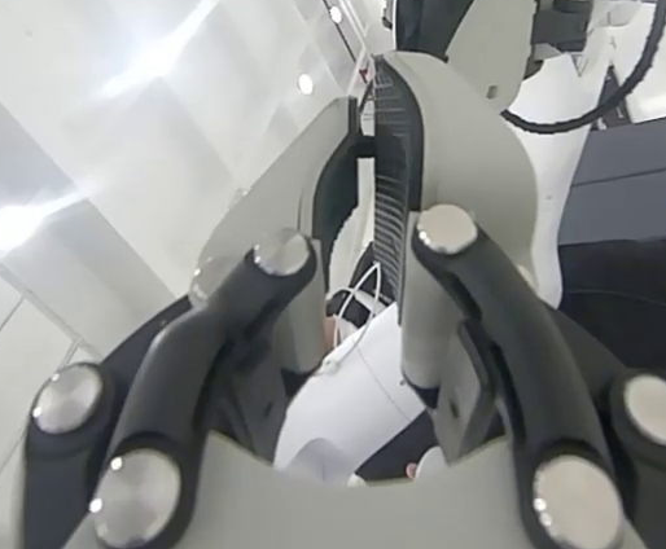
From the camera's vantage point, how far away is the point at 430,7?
0.16 m

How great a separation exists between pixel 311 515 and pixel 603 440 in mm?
33

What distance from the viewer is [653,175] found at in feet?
14.92

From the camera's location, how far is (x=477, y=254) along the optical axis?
85mm

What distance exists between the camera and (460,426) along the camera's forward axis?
9.3cm

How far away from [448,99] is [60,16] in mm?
5622

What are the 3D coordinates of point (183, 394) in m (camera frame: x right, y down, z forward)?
(-0.017, 0.012, 0.077)

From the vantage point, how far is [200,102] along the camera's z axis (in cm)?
568.0

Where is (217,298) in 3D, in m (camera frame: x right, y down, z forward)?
(-0.016, 0.002, 0.087)

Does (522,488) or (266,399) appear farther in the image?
(266,399)

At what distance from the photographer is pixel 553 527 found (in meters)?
0.06

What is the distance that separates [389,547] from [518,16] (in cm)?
16.4

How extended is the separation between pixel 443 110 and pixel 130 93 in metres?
5.74

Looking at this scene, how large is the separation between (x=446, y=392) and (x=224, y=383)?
0.04 metres

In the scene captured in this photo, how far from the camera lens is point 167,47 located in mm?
5359

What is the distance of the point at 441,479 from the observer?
70 millimetres

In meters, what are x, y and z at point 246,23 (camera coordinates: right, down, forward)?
(-0.966, -2.773, 5.992)

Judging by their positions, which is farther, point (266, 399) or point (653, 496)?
point (266, 399)

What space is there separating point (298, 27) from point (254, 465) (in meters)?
7.10

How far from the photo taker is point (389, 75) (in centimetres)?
11.2

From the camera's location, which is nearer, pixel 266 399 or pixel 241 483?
pixel 241 483
